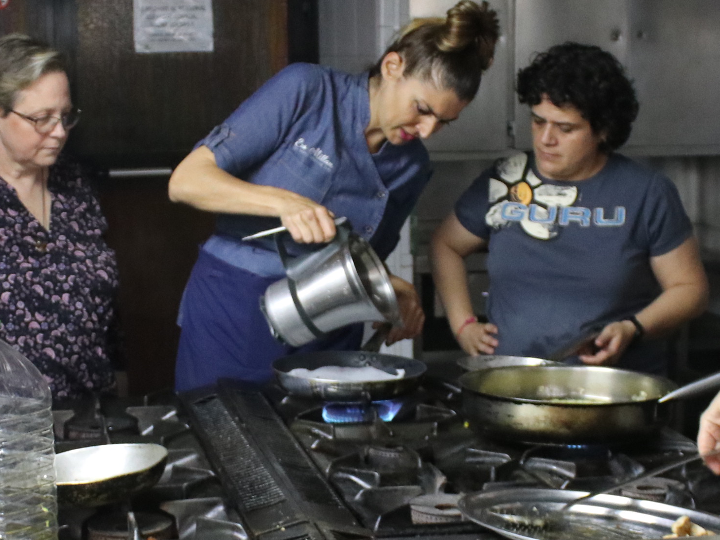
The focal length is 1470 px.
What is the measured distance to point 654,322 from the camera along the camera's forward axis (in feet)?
11.4

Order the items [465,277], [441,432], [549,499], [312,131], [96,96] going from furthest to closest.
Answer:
[96,96], [465,277], [312,131], [441,432], [549,499]

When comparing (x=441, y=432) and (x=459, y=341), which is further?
(x=459, y=341)

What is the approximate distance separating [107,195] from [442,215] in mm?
1355

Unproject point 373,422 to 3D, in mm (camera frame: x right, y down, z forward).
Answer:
(23, 267, 2565)

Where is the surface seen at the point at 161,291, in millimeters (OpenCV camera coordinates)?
(-764, 83, 5634)

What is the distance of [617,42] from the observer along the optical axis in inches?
229

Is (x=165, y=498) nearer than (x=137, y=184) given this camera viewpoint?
Yes

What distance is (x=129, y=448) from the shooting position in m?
2.19

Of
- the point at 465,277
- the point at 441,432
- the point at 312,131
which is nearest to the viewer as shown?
the point at 441,432

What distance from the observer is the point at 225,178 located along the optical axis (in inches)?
126

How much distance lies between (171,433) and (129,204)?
3126 millimetres

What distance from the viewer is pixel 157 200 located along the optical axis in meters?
5.58

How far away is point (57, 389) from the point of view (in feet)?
10.7

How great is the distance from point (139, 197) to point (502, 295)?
2.27 metres

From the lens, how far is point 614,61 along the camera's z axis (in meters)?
3.43

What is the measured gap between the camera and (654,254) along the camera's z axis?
3.57 metres

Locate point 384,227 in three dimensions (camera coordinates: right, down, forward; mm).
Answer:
(59, -101, 3561)

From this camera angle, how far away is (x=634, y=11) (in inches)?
229

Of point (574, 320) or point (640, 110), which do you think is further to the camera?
point (640, 110)

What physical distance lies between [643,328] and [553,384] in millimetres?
928

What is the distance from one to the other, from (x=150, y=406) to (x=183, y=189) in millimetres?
674

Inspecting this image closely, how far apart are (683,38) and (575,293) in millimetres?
2668
